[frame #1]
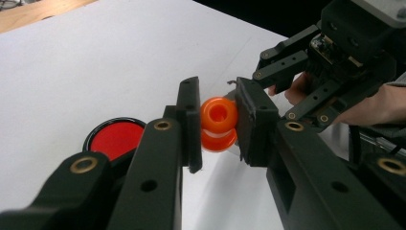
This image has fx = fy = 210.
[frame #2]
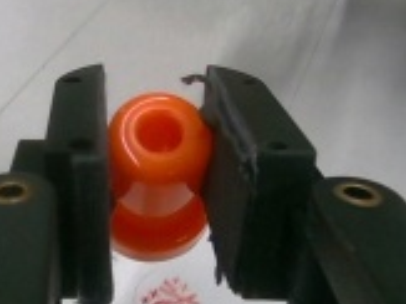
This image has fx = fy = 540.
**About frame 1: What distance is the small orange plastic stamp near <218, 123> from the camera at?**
approx. 4.0 in

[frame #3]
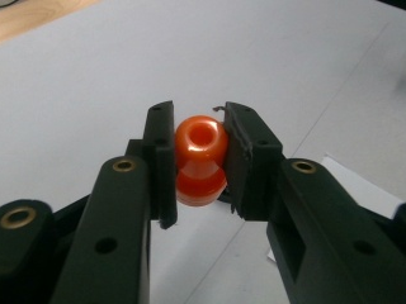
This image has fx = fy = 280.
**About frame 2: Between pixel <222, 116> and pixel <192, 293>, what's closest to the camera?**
pixel <222, 116>

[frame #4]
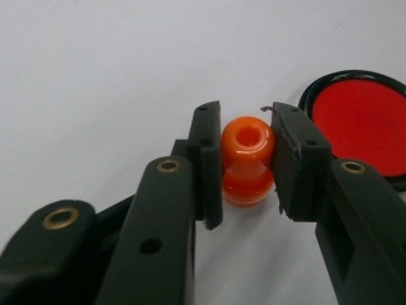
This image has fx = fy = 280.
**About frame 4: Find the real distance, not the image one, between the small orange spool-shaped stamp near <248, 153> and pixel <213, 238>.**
approx. 1.5 in

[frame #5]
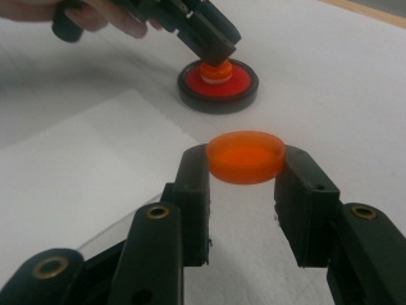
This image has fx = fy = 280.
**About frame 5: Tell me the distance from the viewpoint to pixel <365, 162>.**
approx. 7.3 in

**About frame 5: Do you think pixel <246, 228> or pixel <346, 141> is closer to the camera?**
pixel <246, 228>

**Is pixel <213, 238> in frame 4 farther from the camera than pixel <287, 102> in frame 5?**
nope

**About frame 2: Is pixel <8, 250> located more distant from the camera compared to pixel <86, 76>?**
nope

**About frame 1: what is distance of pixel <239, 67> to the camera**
approx. 13.7 in

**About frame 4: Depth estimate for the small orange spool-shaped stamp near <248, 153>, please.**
approx. 3.9 in

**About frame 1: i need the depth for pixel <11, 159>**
approx. 7.3 in

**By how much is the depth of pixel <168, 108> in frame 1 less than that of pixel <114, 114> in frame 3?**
5.4 in

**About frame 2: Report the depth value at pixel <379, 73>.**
approx. 10.0 in

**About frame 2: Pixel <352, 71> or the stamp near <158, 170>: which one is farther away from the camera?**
pixel <352, 71>

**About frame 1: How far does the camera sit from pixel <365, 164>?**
approx. 2.4 in

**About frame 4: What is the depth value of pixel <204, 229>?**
approx. 4.5 in

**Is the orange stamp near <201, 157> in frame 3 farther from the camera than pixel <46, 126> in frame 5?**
nope

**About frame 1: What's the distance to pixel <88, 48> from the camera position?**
approx. 12.3 in

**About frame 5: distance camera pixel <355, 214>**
approx. 2.7 in

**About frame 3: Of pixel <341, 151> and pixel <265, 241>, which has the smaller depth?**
pixel <265, 241>

